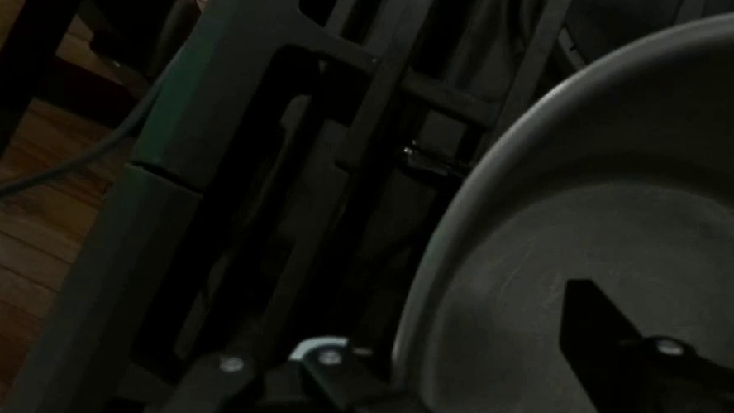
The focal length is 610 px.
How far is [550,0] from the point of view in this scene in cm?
24.5

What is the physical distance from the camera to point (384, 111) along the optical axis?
23.6cm

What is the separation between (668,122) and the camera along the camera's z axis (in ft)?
0.56

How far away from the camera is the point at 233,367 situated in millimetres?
115

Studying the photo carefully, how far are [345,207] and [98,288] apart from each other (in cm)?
9.6

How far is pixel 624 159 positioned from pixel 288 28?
5.33 inches

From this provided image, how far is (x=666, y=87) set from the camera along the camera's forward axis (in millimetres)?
156

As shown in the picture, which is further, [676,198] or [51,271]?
[51,271]

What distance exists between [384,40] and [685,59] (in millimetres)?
152

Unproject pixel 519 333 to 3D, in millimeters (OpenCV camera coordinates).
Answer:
(51, 42, 199)

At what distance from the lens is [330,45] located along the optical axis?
0.806 ft

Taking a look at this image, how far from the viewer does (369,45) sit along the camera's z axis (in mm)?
275

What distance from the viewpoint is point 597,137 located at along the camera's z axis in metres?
0.17

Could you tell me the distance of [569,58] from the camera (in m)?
0.29

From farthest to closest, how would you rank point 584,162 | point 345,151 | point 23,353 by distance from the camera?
point 23,353 → point 345,151 → point 584,162

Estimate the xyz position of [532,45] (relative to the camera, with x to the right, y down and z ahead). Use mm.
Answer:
(65, -62, 241)

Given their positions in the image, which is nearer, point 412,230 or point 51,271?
point 412,230

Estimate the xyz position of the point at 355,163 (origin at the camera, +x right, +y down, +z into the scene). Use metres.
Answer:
(-0.005, -0.016, 0.230)

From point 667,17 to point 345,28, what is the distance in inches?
6.11

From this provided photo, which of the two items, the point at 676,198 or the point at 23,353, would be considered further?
the point at 23,353

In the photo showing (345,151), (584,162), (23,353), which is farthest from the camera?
(23,353)

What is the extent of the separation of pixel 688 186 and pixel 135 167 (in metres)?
0.19
